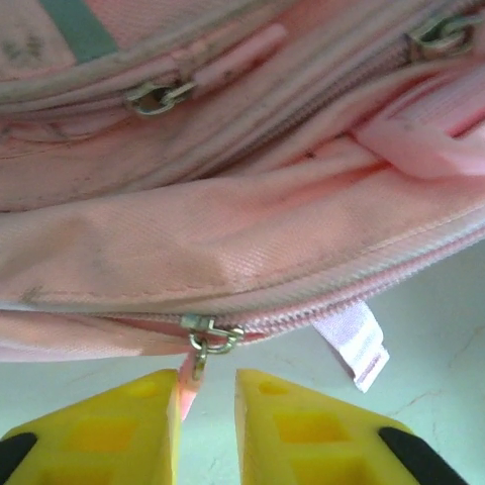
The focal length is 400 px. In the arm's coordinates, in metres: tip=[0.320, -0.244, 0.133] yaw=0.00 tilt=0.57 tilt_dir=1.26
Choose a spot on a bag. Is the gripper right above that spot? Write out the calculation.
Bag: at (126, 177)
Spot straight below the gripper: (163, 330)
Gap right in the image ≈ -0.018 m
Gap up in the image ≈ 0.056 m
Image right, in the arm's axes = (cos(yaw), sin(yaw)) = (cos(0.00), sin(0.00)) = (1.000, 0.000)
Image up, in the arm's axes = (-sin(yaw), cos(yaw)) = (0.000, 1.000)
Move = gap right × image right + gap up × image up = -0.018 × (1.000, 0.000) + 0.056 × (0.000, 1.000) = (-0.018, 0.056) m
Target = tip + move = (0.320, -0.244) + (-0.018, 0.056) = (0.302, -0.188) m
Length of the move = √((-0.018)² + 0.056²) = 0.059 m
Lined up (within 0.02 m)? 0.059 ≥ 0.02, so no
